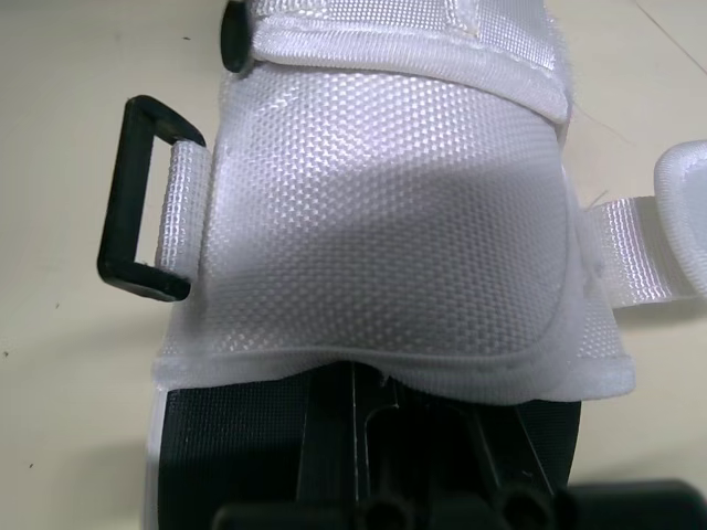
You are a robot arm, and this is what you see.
Length of the white fabric strap @ column 190, row 165 (longest side)?
Options: 22 millimetres | 46 millimetres
Answer: 22 millimetres
What's the range from the camera to the white fabric strap @ column 190, row 165?
Options: 69 millimetres | 20 millimetres | 37 millimetres | 11 millimetres
Answer: 69 millimetres
